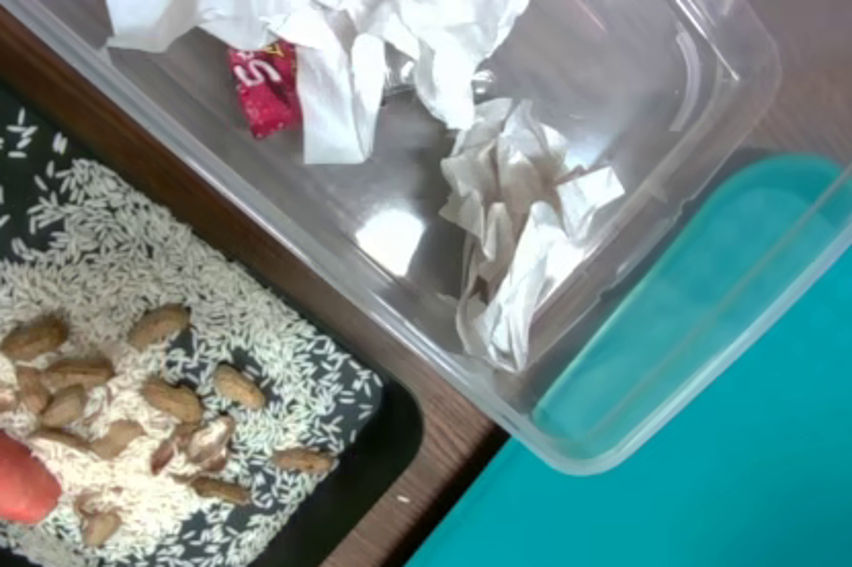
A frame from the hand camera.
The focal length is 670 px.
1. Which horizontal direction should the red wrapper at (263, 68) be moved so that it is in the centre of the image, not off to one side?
right
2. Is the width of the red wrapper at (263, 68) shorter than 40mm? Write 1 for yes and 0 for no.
1
